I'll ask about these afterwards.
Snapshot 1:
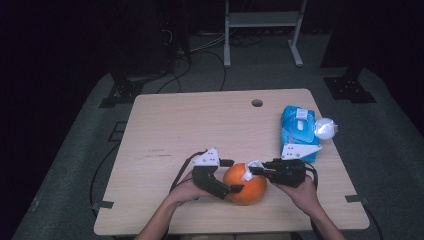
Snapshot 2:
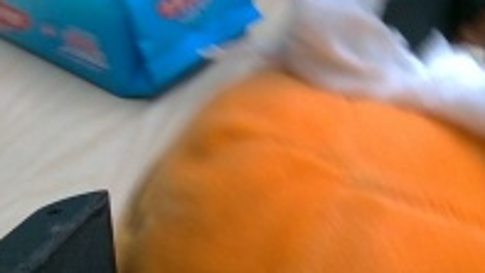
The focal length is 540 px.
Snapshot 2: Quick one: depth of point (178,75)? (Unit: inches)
12.5
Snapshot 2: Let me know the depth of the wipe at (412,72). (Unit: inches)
3.8
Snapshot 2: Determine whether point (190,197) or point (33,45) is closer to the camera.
point (190,197)
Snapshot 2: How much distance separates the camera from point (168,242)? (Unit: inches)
3.7
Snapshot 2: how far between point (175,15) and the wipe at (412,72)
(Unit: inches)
9.0
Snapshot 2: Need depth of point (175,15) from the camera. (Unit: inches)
12.1
